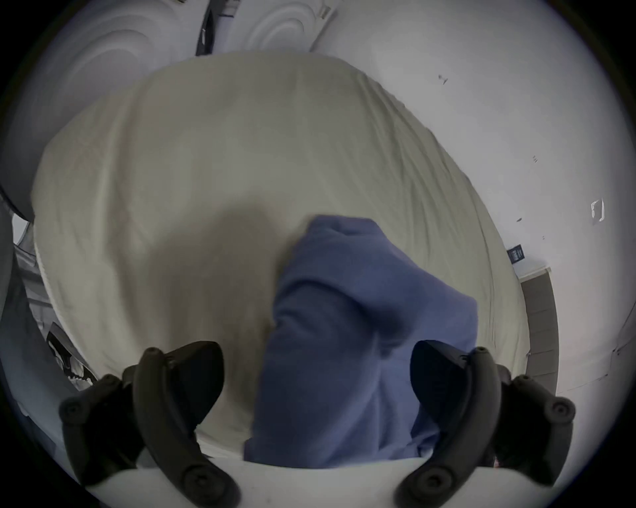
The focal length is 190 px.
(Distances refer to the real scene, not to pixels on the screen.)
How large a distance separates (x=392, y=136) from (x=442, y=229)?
0.744 ft

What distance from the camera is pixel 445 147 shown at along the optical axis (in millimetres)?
748

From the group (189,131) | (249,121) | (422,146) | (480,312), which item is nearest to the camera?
(189,131)

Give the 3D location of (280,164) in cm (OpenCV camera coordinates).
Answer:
(-4.0, -9.6, 18.2)

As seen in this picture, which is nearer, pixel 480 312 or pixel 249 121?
pixel 249 121

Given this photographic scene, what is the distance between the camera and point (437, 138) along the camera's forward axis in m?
0.741

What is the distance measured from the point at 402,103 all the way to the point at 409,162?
0.709 m

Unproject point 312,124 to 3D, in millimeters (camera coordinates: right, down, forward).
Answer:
(-8, -184, 224)

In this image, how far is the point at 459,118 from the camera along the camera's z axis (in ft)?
1.968

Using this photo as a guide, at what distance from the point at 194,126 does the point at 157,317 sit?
0.192 metres

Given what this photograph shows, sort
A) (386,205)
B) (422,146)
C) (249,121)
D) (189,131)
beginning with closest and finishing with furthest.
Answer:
(189,131) → (249,121) → (386,205) → (422,146)

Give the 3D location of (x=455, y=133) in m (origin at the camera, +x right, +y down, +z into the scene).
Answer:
(0.712, -0.631, 0.665)

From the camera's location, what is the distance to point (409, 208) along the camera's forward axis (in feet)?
0.852

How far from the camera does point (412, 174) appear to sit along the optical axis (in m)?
0.311

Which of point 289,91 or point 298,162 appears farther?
point 289,91

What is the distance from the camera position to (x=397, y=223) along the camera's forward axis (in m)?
0.231

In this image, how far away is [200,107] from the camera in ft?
0.503

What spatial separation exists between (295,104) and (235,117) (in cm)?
10.8

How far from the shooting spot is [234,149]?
0.161 m

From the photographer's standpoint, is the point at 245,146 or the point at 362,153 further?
the point at 362,153

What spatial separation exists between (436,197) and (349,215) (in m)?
0.267

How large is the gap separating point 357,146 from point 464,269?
1.004 ft

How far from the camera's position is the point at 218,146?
0.155m
